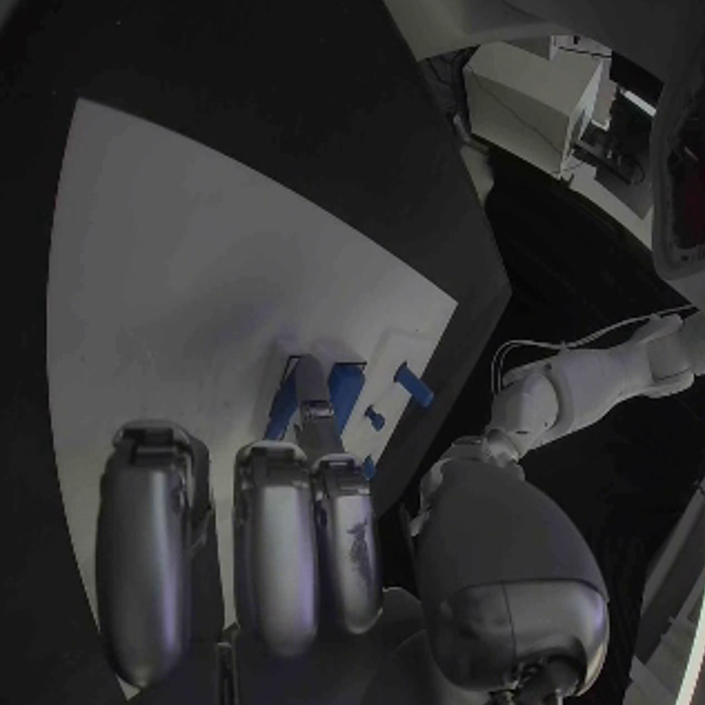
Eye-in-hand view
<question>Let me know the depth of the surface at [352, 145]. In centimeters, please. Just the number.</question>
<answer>15.0</answer>
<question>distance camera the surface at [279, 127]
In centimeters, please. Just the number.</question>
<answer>11.7</answer>
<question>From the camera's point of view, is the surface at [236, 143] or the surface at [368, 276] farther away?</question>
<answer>surface at [368, 276]</answer>
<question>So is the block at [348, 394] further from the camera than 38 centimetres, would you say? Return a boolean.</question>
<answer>false</answer>
